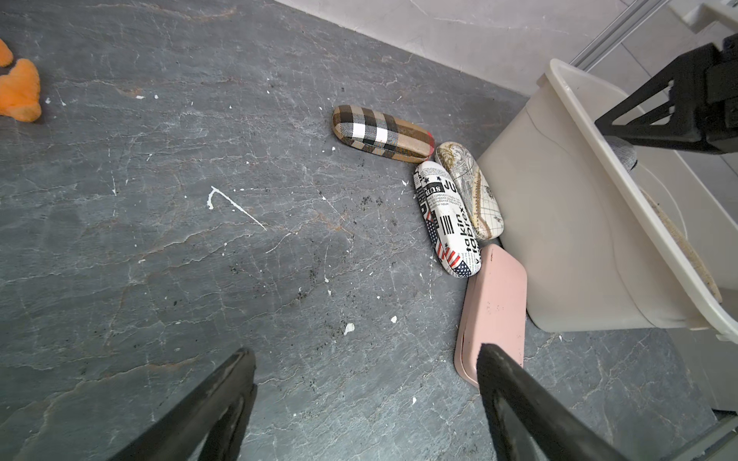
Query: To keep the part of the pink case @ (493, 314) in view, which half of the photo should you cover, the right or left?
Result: left
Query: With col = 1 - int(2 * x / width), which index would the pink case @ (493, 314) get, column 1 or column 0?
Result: column 0
